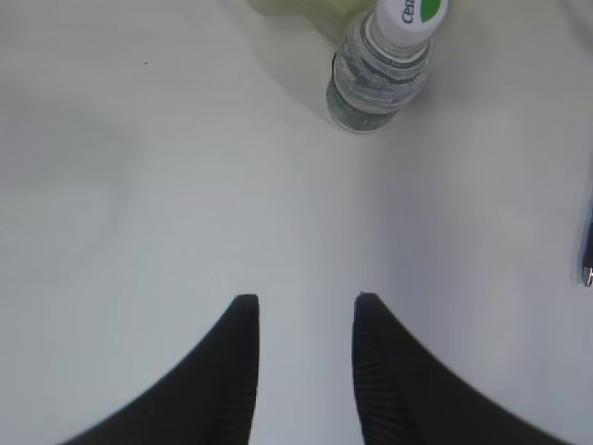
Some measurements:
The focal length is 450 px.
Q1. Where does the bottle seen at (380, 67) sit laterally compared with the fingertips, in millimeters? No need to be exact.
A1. right: 43 millimeters

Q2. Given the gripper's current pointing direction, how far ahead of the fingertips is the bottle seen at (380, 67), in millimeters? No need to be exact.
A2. around 171 millimeters

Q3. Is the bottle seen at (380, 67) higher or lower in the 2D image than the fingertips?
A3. higher

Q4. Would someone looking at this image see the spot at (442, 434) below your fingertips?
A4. yes

